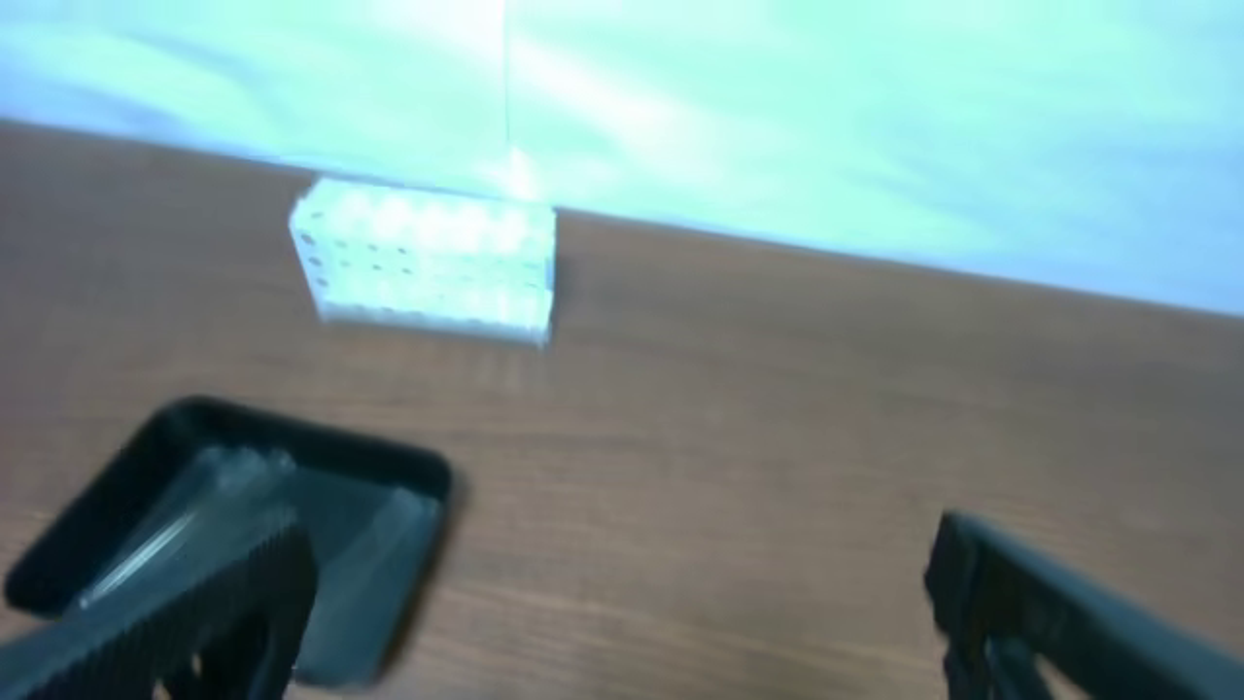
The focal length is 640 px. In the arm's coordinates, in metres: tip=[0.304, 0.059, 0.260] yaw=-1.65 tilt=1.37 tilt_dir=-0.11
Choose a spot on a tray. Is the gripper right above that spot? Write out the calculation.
Tray: pixel (236, 510)
Going straight down, the gripper lands: below the image
Error right in the image ~ -0.211 m
Error up in the image ~ 0.133 m
Image right, in the arm's axes = (cos(yaw), sin(yaw)) = (cos(-1.65), sin(-1.65)) = (-0.079, -0.997)
Image up, in the arm's axes = (-sin(yaw), cos(yaw)) = (0.997, -0.079)
Move = error right * image right + error up * image up = -0.211 * (-0.079, -0.997) + 0.133 * (0.997, -0.079) = (0.149, 0.200) m
Goal = tip + move = (0.304, 0.059) + (0.149, 0.200) = (0.453, 0.259) m
Distance to move = sqrt(0.149**2 + 0.200**2) = 0.249 m
Lined up (within 0.02 m)? 0.249 >= 0.02, so no
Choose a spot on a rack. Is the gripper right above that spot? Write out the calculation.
Rack: pixel (424, 255)
Going straight down, the gripper lands: below the image
Error right in the image ~ -0.135 m
Error up in the image ~ 0.300 m
Image right, in the arm's axes = (cos(yaw), sin(yaw)) = (cos(-1.65), sin(-1.65)) = (-0.079, -0.997)
Image up, in the arm's axes = (-sin(yaw), cos(yaw)) = (0.997, -0.079)
Move = error right * image right + error up * image up = -0.135 * (-0.079, -0.997) + 0.300 * (0.997, -0.079) = (0.310, 0.111) m
Goal = tip + move = (0.304, 0.059) + (0.310, 0.111) = (0.614, 0.170) m
Distance to move = sqrt(0.310**2 + 0.111**2) = 0.329 m
Lined up (within 0.02 m)? 0.329 >= 0.02, so no
